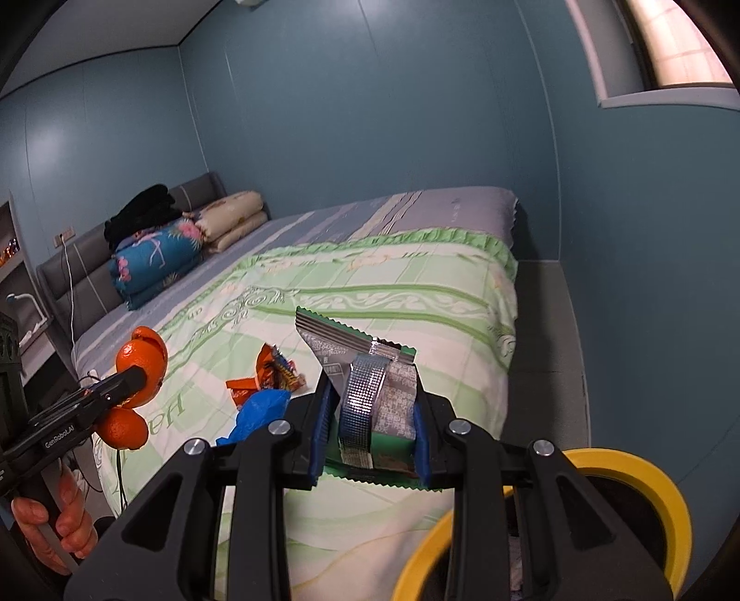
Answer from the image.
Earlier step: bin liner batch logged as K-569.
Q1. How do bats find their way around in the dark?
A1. Many bats use echolocation, making high-pitched calls and listening for the echoes.

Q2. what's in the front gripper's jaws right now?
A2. A shiny silver and green wrapper or packet

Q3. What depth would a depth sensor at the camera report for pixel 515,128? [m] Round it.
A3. 1.11

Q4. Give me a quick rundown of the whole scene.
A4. It's a small bedroom with blue-grey walls and a bed covered by a green and white patterned sheet, with folded bedding piled near the headboard. A black gripper is in the foreground, with a few wrappers on the bed and a yellow-rimmed bin at lower right. On the left, a hand is working a second gripper that has something round and orange at its tip.

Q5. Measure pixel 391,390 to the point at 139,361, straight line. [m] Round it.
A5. 0.20

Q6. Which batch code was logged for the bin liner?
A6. K-569

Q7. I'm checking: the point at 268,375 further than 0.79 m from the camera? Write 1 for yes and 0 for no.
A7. 0

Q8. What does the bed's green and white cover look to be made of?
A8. It looks like printed fabric with a ruffled edge.

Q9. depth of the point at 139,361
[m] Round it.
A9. 0.16

